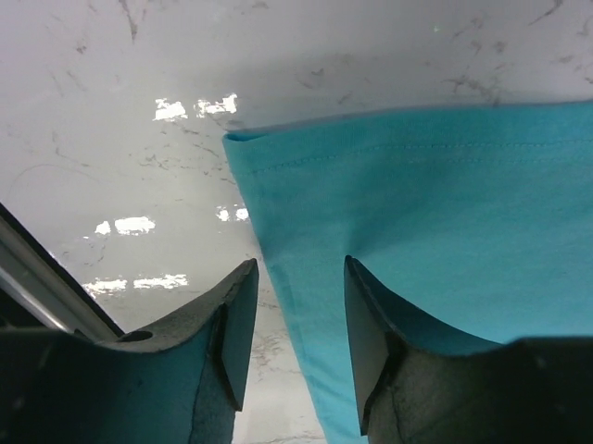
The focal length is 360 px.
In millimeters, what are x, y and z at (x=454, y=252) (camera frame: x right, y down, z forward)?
(64, 12, 151)

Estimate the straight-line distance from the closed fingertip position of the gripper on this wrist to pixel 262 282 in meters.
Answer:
0.03

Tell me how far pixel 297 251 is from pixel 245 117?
0.06 m

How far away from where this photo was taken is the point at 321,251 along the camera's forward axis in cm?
15.5

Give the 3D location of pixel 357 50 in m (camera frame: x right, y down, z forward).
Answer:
(0.015, -0.048, 0.099)

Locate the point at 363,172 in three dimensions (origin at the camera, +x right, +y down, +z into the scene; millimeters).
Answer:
(22, -18, 127)

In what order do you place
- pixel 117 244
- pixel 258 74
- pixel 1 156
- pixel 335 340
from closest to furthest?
pixel 258 74 < pixel 1 156 < pixel 117 244 < pixel 335 340

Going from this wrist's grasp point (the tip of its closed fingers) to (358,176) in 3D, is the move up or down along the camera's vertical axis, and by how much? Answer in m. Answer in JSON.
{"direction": "up", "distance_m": 0.035}

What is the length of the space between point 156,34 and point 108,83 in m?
0.02

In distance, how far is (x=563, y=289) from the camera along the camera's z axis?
0.16 m

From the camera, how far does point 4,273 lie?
0.17m

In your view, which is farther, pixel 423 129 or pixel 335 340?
pixel 335 340

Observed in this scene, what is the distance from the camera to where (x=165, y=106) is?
113mm

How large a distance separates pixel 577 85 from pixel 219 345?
0.12m

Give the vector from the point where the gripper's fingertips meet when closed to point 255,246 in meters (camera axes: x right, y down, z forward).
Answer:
(-0.018, -0.009, 0.006)

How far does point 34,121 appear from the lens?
0.12 meters

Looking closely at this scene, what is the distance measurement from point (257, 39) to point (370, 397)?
10.1 cm

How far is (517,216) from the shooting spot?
0.14 metres

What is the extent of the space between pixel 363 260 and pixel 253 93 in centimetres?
8.4

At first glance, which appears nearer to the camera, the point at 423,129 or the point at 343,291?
the point at 423,129

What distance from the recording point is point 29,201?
0.14 metres

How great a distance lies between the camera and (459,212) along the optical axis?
0.14 meters

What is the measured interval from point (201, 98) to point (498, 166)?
0.10 meters

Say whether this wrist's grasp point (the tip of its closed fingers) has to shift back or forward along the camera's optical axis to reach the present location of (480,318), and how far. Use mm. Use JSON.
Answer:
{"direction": "forward", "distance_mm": 34}

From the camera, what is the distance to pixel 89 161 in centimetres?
12.8

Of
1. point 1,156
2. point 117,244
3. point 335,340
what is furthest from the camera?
point 335,340

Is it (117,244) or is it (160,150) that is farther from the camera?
(117,244)
